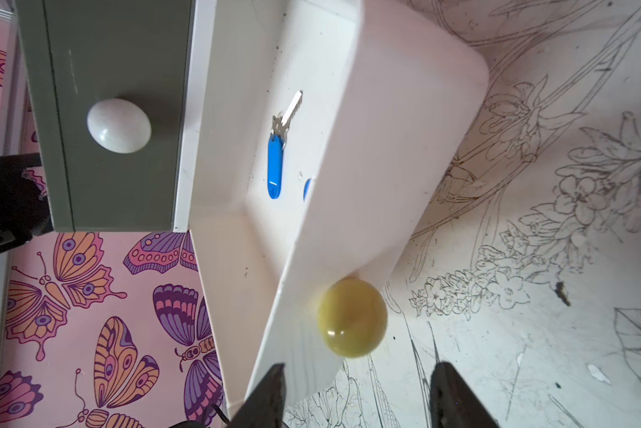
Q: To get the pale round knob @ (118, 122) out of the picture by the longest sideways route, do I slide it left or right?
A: Right.
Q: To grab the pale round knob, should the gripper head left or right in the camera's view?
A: Left.
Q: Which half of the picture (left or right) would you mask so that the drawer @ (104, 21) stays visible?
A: Right.
